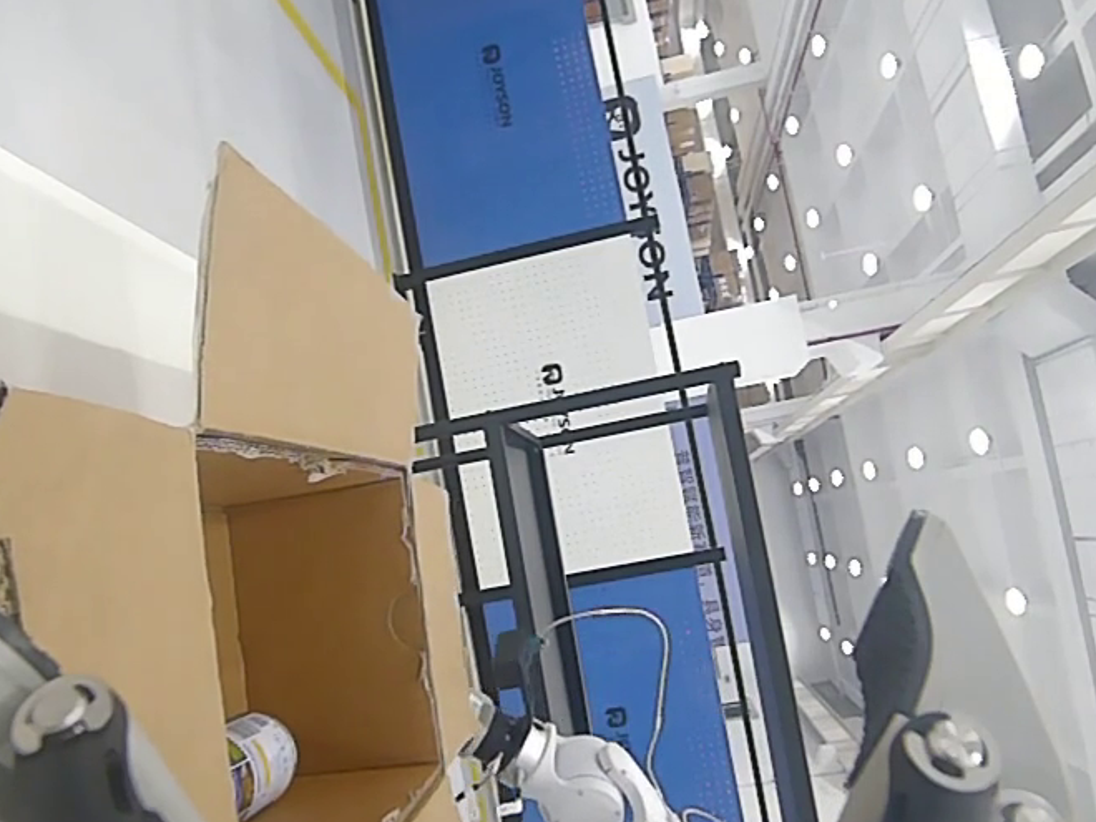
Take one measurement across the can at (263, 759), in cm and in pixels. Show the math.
True span ≈ 5.9 cm
Opposite edges: (256, 712), (270, 804)
Span in the image = √((270 - 256)² + (804 - 712)²) = 93 px
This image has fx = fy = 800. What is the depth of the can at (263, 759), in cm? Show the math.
Depth = focal length × true span / span in the image = 800 × 5.9 / 93 = 50.8 cm
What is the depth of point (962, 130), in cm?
454.5
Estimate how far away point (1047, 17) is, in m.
4.081
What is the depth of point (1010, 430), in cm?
504.5
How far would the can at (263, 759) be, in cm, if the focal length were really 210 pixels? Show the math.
Depth = focal length × true span / span in the image = 210 × 5.9 / 93 = 13.3 cm
